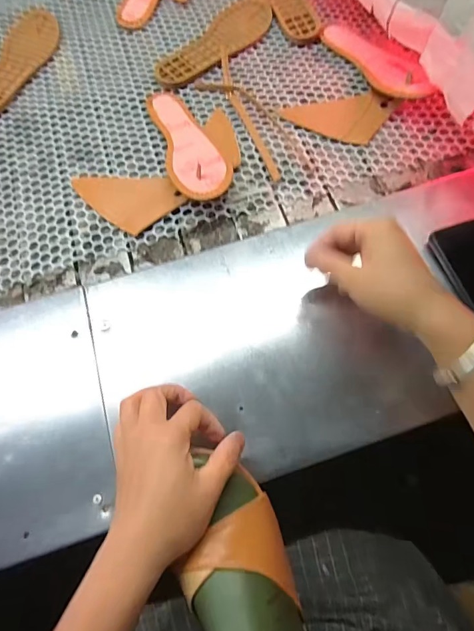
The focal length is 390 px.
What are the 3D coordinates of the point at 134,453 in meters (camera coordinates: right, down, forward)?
(-0.080, 0.107, 0.305)

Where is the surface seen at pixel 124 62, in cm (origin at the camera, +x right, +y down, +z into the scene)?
(-17.9, -40.2, 59.5)

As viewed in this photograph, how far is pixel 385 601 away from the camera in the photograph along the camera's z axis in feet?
1.293

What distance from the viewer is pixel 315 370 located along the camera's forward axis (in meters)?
0.375

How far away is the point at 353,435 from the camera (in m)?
0.361

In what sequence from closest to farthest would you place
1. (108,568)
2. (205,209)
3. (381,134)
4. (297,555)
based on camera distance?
1. (108,568)
2. (297,555)
3. (205,209)
4. (381,134)

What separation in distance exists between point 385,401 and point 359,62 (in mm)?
497

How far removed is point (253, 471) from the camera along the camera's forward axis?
1.120ft

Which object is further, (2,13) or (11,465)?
(2,13)

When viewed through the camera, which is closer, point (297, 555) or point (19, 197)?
point (297, 555)

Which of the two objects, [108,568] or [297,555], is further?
[297,555]

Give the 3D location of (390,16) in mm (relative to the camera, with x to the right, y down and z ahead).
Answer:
(192, -374, 471)

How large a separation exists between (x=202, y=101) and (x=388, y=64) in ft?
0.879

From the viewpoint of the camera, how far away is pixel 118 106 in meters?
0.554

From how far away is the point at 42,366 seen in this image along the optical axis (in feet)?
1.266

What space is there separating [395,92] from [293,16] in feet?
0.738

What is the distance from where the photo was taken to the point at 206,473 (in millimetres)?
290

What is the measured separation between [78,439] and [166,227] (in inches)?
10.19

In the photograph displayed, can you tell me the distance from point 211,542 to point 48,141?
1.790 feet

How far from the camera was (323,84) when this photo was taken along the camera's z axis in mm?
556

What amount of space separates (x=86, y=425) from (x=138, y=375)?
65 mm

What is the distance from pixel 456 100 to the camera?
43.0cm

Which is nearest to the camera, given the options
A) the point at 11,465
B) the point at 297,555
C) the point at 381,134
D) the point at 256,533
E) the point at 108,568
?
the point at 108,568
